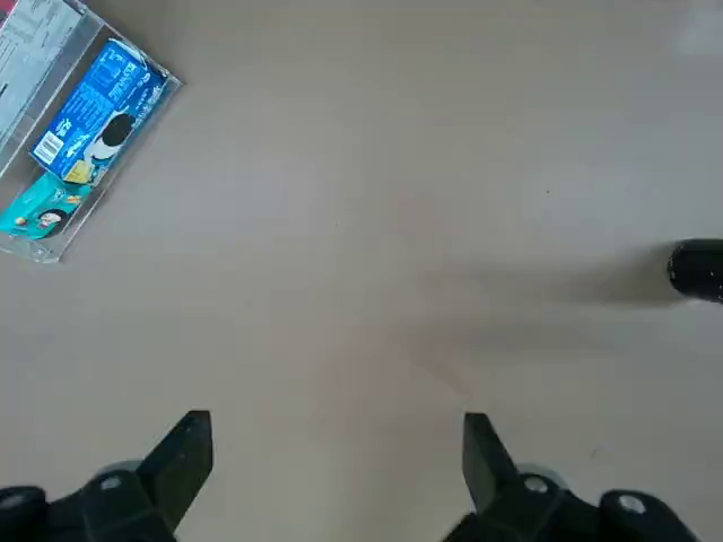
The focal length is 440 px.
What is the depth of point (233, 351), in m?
0.638
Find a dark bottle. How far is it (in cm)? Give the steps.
Position in the image: (696, 259)
Opposite edges: (695, 239), (695, 297)
Size in the image = 297 - 239 = 58 px
Real size ≈ 8.0 cm
Depth = focal length * real size / size in the image = 440 * 8.0 / 58 = 60.7 cm
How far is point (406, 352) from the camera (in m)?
0.638
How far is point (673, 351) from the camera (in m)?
0.637
